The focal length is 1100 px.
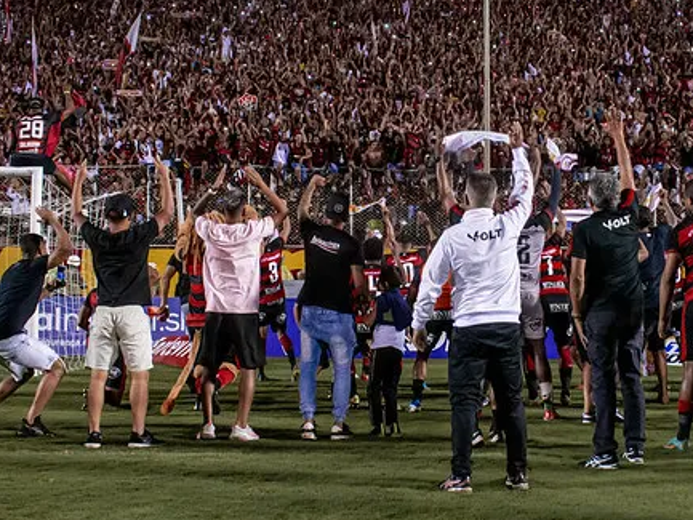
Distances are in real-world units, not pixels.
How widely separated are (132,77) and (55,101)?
88.5 inches

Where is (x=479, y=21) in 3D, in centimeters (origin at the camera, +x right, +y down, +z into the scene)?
(436, -783, 3611)

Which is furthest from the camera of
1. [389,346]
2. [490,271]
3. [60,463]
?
[389,346]

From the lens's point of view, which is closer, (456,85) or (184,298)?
(184,298)

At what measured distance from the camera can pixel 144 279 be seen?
10.2 m

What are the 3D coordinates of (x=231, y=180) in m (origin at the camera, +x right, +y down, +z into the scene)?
(-2.41, -1.68, 23.66)

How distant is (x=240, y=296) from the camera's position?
35.4ft

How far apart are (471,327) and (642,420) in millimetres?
2180

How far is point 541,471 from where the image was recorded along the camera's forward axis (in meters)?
8.54

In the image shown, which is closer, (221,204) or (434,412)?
(221,204)

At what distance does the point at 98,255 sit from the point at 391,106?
20140 mm

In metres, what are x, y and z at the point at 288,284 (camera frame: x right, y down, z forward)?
(-1.13, 0.48, 22.06)

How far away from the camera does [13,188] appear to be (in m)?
20.5

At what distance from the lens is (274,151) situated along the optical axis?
27203 millimetres

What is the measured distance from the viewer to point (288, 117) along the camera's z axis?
28796 mm

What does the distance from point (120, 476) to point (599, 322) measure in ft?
12.8

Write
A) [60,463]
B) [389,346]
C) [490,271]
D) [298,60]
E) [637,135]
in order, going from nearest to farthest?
[490,271] → [60,463] → [389,346] → [637,135] → [298,60]

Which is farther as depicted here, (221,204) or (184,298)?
(184,298)

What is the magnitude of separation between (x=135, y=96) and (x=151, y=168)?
8412 millimetres

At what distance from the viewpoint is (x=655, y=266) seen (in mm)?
13267

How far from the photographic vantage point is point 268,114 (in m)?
28.8

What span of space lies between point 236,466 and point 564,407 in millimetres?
5762

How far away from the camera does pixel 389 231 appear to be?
12.8 metres
